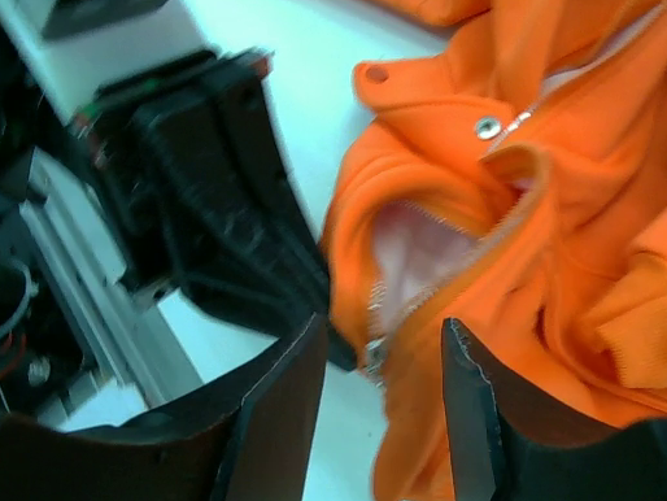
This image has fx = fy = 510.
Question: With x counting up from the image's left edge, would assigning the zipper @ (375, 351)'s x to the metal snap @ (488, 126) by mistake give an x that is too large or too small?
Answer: Too small.

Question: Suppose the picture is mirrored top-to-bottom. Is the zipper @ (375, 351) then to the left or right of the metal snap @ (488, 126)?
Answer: Left.

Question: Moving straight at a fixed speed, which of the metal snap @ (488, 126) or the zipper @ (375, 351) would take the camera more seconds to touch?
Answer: The metal snap.

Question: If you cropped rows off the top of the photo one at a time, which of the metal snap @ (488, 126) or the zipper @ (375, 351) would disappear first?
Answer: The metal snap.

